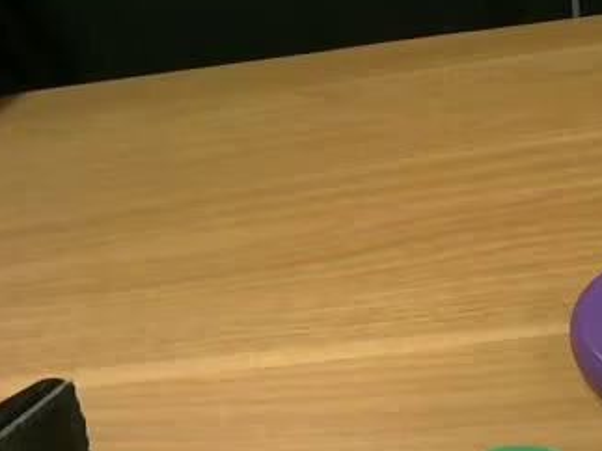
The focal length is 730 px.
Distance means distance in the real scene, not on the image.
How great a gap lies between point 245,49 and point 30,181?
272 mm

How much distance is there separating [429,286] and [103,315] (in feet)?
0.53

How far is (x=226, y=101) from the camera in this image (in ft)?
1.85

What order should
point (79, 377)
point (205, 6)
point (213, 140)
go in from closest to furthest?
1. point (79, 377)
2. point (213, 140)
3. point (205, 6)

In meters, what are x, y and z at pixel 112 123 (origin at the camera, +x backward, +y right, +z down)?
(-0.576, -0.140, -0.078)

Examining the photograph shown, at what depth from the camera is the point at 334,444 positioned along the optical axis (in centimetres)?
28.3

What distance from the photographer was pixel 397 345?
12.45 inches

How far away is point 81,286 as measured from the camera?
40.9 centimetres

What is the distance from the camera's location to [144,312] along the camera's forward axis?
1.239ft

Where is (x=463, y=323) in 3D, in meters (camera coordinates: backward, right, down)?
(-0.317, 0.071, 0.043)

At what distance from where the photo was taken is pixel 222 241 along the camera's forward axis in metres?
0.41

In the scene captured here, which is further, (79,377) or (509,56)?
(509,56)

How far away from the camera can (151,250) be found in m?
0.42

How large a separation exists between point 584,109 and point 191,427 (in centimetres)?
30.0

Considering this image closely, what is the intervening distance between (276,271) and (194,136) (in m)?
0.18

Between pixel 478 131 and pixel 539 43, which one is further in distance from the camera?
pixel 539 43

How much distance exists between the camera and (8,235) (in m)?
0.47

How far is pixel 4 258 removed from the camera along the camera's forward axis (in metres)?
0.45

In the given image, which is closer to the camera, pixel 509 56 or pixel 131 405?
pixel 131 405

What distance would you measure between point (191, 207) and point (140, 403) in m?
0.15

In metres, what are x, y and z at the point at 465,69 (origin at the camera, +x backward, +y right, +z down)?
(-0.521, 0.120, -0.115)

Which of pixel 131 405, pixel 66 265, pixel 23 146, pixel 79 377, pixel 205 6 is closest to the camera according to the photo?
pixel 131 405

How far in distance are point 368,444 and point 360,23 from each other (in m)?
0.49
